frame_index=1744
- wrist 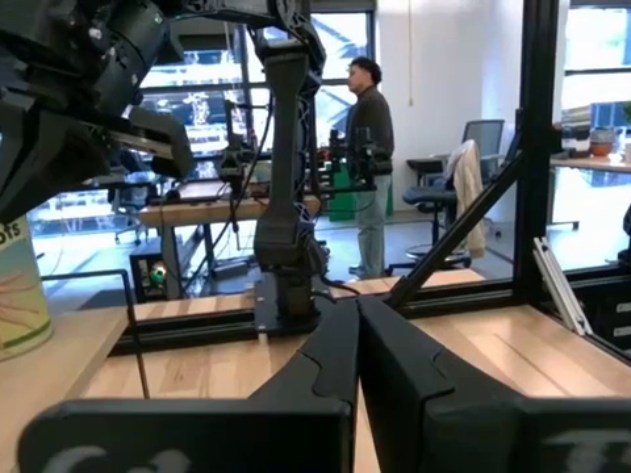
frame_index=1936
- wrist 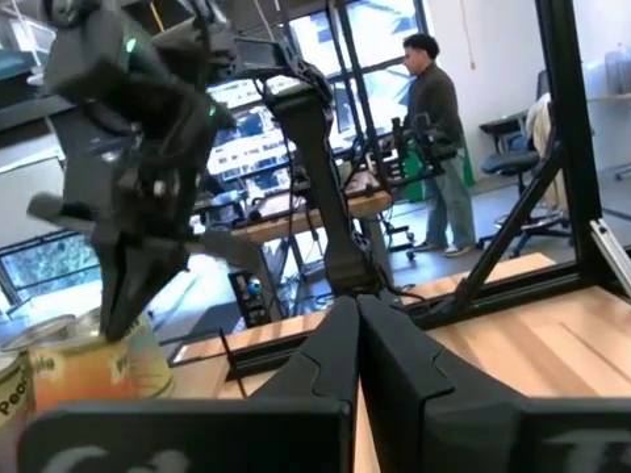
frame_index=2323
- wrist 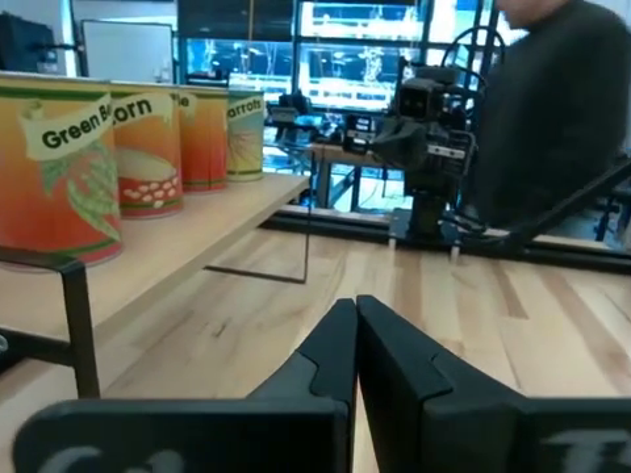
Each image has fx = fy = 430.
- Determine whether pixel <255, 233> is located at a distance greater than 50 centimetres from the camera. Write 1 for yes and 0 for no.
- 1
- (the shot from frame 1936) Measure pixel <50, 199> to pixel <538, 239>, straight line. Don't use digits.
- Three hundred eleven centimetres
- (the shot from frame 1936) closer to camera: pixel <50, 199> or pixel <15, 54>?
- Pixel <50, 199>
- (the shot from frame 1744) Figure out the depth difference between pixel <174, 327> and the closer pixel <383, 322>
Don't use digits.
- Fifty-three centimetres
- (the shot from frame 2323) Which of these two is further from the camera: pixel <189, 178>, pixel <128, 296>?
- Pixel <189, 178>
